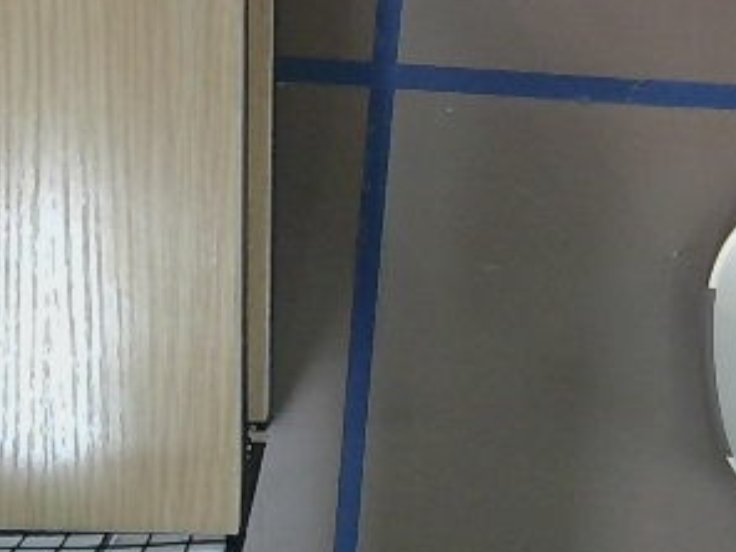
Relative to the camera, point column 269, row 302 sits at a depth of 459 mm.
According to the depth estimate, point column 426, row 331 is 475 mm from the camera.
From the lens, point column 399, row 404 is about 476 mm away.
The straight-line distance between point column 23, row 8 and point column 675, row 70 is 255 mm.
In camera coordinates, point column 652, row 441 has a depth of 483 mm.
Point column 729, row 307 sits 465 mm from the camera.
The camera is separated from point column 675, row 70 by 476 mm.
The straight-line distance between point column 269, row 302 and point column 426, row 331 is 66 mm.
